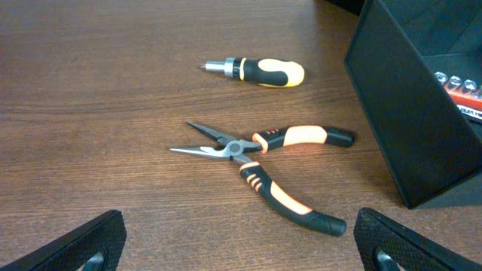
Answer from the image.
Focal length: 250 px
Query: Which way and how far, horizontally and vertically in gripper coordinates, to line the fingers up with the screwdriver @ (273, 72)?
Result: right by 3.3 centimetres and up by 2.0 centimetres
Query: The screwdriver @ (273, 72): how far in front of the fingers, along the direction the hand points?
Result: 18.4 centimetres
